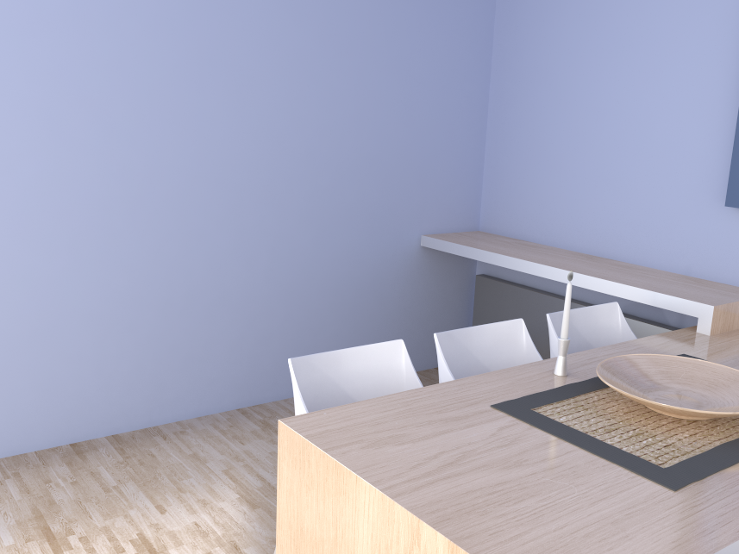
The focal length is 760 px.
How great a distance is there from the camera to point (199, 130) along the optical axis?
3538 mm

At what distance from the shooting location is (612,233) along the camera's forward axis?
3905 mm

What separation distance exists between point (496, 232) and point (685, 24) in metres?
1.57

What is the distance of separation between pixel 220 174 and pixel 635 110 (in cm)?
204

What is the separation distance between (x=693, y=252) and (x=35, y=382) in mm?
3021

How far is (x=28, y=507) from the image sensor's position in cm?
292

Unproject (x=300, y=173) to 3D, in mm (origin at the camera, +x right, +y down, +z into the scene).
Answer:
(-350, -526, 3892)

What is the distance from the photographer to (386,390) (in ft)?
8.35

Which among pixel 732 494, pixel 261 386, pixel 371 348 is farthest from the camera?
pixel 261 386

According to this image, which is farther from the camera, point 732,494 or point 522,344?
point 522,344

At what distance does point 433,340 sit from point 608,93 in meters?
1.75

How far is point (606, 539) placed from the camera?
152 centimetres

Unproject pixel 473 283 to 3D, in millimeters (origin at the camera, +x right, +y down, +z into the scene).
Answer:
(652, 43, 4767)

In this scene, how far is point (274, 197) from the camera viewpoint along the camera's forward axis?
3833mm

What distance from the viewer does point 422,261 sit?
4.49 meters

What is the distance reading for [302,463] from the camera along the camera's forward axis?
1953 millimetres

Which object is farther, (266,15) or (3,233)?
(266,15)

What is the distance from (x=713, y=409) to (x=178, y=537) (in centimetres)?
186

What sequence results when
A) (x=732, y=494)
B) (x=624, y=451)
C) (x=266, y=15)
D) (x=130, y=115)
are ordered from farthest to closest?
(x=266, y=15), (x=130, y=115), (x=624, y=451), (x=732, y=494)

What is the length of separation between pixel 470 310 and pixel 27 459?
2.64 metres

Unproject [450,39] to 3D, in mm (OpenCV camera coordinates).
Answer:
(454, -1333, 4282)

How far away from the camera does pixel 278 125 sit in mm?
3768

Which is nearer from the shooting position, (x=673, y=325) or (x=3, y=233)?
(x=3, y=233)
